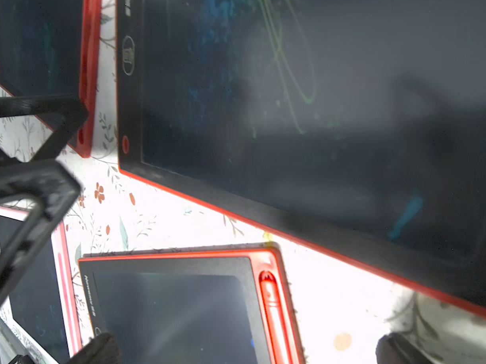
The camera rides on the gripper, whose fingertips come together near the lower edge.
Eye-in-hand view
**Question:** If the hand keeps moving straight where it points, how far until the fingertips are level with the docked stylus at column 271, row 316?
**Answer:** 28 millimeters in the pointing direction.

